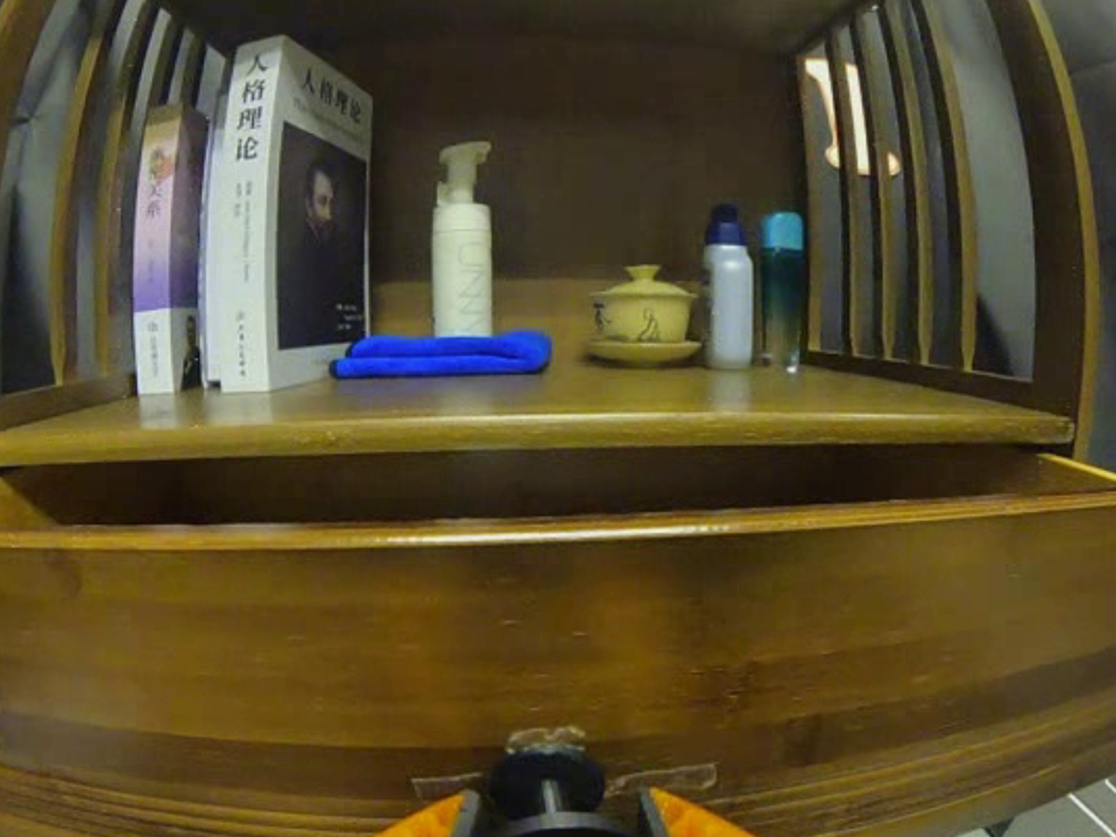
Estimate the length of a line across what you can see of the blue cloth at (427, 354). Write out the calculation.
Real size ≈ 13.8 cm
Edges: (344, 357), (550, 351)
Size in the image = √((550 - 344)² + (357 - 351)²) = 206 px
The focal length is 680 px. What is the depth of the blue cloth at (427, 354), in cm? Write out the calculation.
Distance from the camera = focal length · real size / size in the image = 680 · 13.8 / 206 = 45.6 cm
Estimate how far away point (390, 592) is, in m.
0.139
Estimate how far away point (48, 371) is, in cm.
31.0
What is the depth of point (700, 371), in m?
0.450
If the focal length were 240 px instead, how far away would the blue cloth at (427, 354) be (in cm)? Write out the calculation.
Distance from the camera = focal length · real size / size in the image = 240 · 13.8 / 206 = 16.1 cm
